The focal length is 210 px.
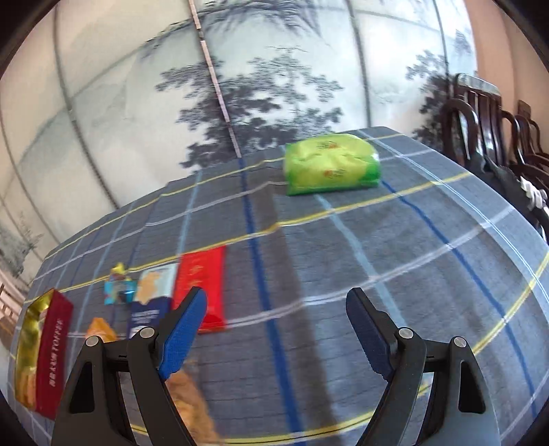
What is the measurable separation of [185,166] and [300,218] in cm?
49.8

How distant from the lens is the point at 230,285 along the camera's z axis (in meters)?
0.205

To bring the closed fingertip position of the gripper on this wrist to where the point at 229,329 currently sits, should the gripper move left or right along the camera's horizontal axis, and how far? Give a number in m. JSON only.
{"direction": "left", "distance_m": 0.041}

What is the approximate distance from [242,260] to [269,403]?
149mm

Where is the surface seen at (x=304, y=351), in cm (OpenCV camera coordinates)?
(2.2, 9.0, 14.0)

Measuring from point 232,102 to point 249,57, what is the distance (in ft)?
0.470

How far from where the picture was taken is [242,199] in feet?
1.068

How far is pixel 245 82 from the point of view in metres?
0.476

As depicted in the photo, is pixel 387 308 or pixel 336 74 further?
pixel 336 74

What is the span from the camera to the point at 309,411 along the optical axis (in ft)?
0.341

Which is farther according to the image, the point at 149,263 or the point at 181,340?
the point at 149,263

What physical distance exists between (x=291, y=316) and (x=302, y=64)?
2.115 ft

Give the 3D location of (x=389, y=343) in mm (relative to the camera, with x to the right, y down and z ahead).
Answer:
(42, 41, 62)

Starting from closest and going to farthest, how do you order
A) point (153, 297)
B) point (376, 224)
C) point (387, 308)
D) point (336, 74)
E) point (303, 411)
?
point (303, 411) < point (387, 308) < point (153, 297) < point (376, 224) < point (336, 74)

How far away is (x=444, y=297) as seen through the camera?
0.442 ft

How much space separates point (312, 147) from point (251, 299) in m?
0.216

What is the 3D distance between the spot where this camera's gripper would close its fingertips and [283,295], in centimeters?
5.8

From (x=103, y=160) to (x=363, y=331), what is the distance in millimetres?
802

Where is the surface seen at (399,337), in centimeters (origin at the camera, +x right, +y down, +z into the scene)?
(4.8, 4.1, 6.4)

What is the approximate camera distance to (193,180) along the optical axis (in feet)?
1.468

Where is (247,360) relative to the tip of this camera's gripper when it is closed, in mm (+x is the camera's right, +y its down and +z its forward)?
(-23, 65, 15)

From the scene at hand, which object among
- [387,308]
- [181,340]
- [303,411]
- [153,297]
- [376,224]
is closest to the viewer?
[181,340]

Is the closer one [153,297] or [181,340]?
[181,340]

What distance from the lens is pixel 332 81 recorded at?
1.731ft

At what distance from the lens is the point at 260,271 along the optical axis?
8.28 inches

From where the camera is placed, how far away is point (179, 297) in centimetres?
19.1

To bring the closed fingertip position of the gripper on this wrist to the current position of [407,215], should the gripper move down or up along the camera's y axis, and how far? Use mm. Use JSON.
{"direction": "up", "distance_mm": 56}
